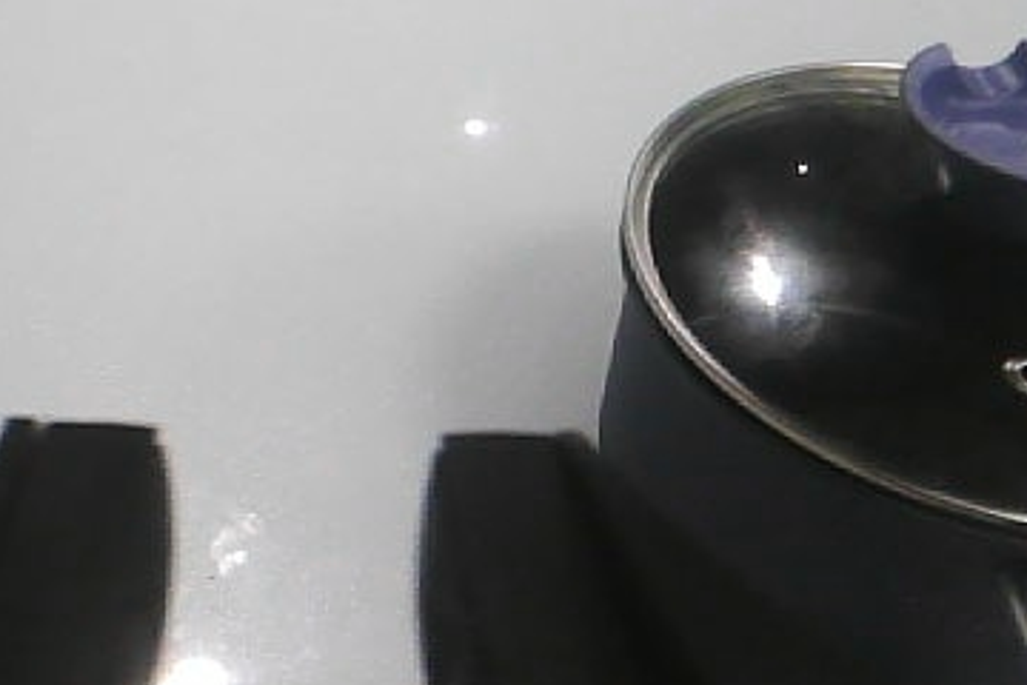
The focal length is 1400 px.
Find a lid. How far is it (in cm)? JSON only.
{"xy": [954, 283], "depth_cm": 33.5}
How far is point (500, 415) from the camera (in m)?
0.430
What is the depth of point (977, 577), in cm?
30.4
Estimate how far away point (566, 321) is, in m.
0.462
